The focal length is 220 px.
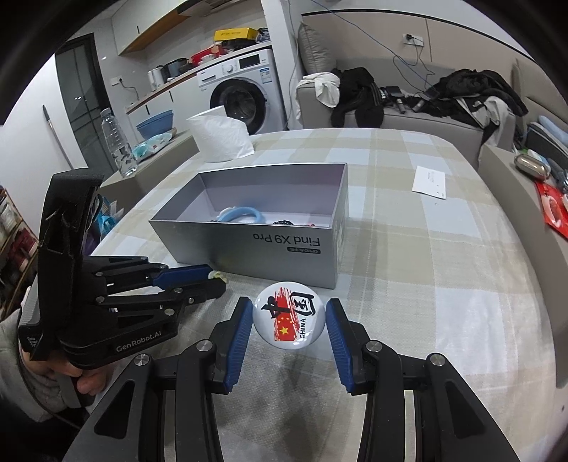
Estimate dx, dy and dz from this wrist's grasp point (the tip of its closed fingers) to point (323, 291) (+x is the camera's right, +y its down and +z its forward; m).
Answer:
(0.025, -0.001, 0.042)

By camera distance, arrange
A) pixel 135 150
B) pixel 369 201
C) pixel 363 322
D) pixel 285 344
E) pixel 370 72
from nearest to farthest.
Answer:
pixel 285 344 → pixel 363 322 → pixel 369 201 → pixel 135 150 → pixel 370 72

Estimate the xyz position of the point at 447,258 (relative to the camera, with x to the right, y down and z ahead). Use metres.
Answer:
(0.147, 0.011, 0.167)

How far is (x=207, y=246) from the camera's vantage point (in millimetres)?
182

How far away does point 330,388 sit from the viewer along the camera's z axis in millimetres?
117

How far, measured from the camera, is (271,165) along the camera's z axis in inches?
8.43

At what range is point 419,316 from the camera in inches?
5.44

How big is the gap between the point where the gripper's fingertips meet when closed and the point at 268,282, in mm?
62

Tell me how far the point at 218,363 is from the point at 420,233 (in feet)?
0.696

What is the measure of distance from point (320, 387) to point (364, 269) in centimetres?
10.3

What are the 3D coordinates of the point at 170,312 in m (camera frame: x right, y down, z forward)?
(-0.077, 0.042, 0.121)

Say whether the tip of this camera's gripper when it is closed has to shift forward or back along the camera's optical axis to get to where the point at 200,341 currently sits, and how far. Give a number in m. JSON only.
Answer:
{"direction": "back", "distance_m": 0.054}

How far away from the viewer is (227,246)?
17.2cm

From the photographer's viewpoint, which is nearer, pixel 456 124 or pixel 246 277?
pixel 246 277

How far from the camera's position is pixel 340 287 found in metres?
0.172

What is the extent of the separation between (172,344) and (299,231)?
0.469 feet

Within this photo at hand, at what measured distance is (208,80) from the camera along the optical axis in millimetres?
1148

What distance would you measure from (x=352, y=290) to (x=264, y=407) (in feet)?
0.362

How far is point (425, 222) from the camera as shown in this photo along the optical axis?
206mm

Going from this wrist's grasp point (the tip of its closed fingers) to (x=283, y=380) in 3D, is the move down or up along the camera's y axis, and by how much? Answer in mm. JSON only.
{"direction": "down", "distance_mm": 52}

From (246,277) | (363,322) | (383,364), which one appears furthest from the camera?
(246,277)

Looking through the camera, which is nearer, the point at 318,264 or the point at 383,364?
the point at 383,364

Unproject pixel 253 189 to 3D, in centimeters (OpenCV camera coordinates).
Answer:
(-4.3, -6.6, 24.3)

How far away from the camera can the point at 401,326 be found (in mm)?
137

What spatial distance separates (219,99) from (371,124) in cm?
105.6

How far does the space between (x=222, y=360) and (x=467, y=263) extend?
213 millimetres

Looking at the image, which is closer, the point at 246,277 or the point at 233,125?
the point at 246,277
